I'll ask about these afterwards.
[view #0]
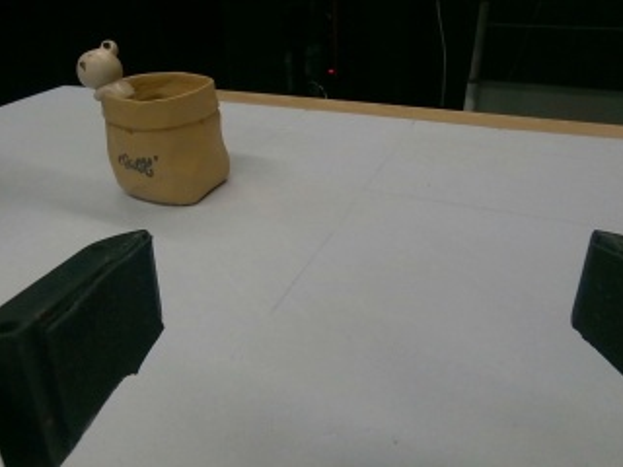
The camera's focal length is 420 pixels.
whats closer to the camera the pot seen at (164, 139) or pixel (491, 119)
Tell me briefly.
The pot seen at (164, 139) is closer.
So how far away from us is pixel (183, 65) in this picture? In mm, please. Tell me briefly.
It's roughly 1478 mm from the lens.
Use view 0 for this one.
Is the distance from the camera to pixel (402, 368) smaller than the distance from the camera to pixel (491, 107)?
yes
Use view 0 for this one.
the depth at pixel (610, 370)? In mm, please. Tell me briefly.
Depth: 168 mm.
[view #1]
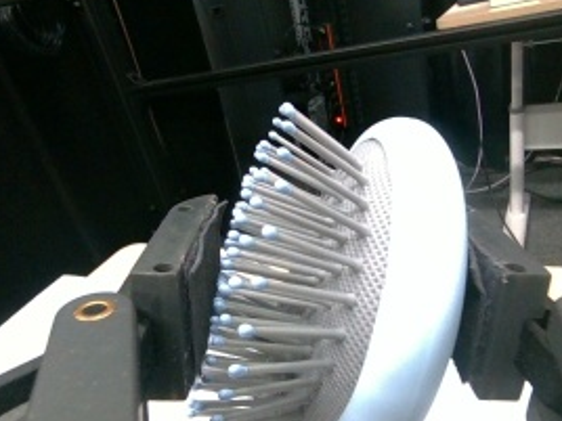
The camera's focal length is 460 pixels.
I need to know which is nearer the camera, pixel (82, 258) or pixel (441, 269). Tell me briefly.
Pixel (441, 269) is closer to the camera.
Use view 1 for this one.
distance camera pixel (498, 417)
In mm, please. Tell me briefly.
It's roughly 250 mm from the lens.
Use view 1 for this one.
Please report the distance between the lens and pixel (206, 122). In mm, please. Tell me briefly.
About 1321 mm from the camera.
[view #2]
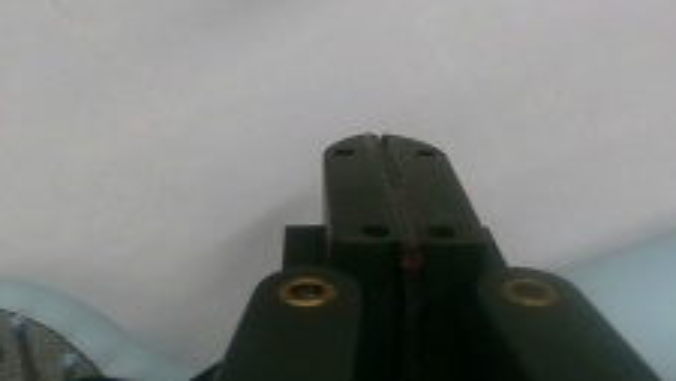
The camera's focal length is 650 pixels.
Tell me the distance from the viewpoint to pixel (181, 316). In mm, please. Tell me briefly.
I'd estimate 116 mm.
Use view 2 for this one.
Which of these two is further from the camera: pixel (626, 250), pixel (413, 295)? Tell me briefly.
Pixel (626, 250) is further away.
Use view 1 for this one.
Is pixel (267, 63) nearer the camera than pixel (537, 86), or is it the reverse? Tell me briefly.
Pixel (267, 63) sits closer.
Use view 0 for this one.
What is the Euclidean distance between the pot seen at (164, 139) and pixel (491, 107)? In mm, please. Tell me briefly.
1592 mm or so.
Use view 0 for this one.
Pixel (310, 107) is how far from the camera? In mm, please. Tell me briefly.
It's 528 mm away.
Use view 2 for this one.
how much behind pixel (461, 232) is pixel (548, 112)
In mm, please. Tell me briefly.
Roughly 50 mm.
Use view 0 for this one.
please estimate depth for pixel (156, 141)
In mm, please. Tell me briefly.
Its depth is about 277 mm.
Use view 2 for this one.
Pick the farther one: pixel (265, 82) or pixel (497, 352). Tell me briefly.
pixel (265, 82)
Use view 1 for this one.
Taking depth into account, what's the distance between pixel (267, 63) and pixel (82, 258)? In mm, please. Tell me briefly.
Around 796 mm, point to point.
